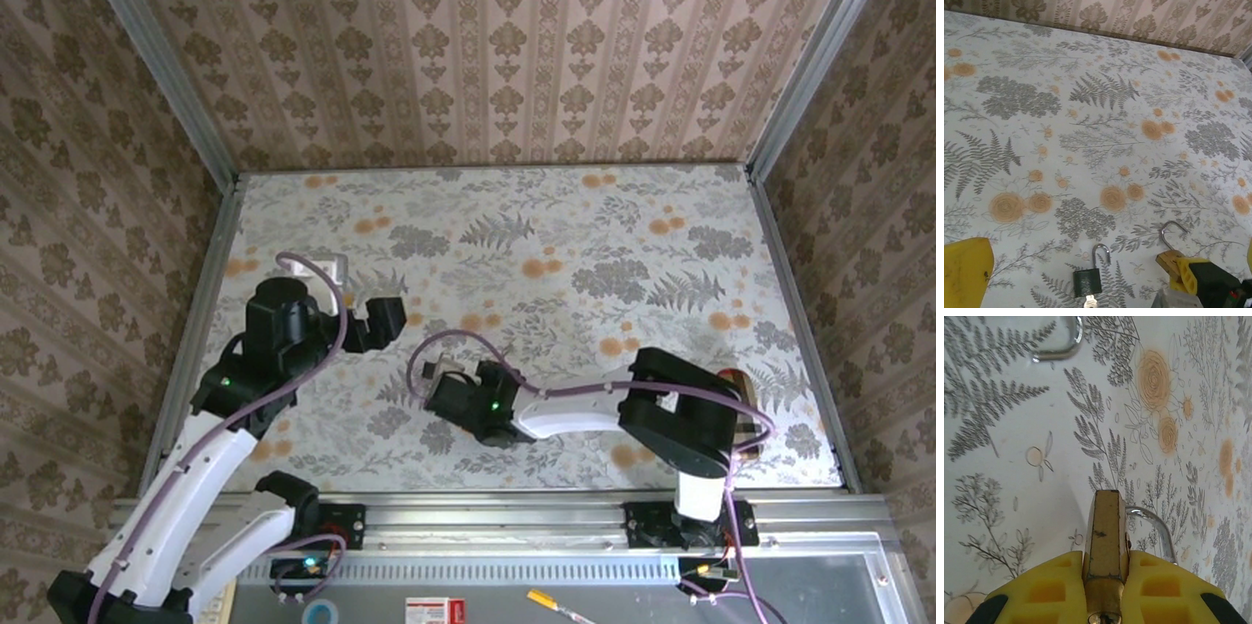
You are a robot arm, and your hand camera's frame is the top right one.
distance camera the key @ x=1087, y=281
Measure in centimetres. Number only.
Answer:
30.0
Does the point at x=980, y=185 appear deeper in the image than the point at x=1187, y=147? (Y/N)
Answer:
N
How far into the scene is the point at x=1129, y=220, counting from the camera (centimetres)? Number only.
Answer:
37.2
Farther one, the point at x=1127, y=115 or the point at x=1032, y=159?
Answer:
point at x=1127, y=115
